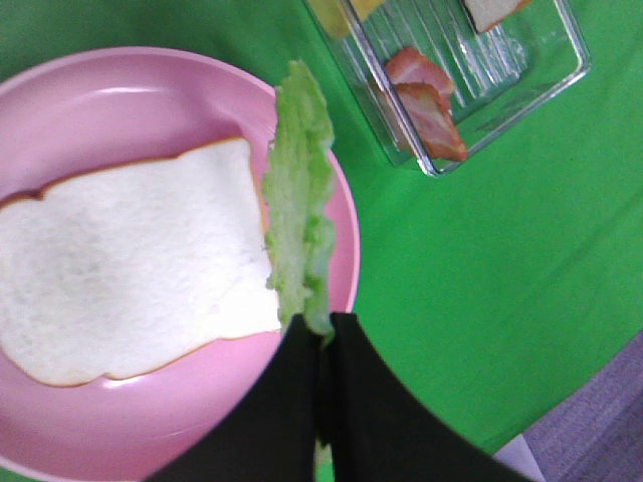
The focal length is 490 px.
- From where the camera is, is pixel x=124, y=408 the more distant one compared to pixel x=597, y=394?
(A) No
(B) Yes
- A
- Pixel x=247, y=429 vs pixel x=143, y=130, which is nearer the lens?
(A) pixel x=247, y=429
(B) pixel x=143, y=130
- A
- From this vantage point, how far off is pixel x=92, y=291?
(A) 23 centimetres
(B) 5 centimetres
(C) 11 centimetres
(D) 49 centimetres
- A
- Along the viewing direction, how far away is pixel x=79, y=399?
(A) 25 centimetres
(B) 39 centimetres
- A
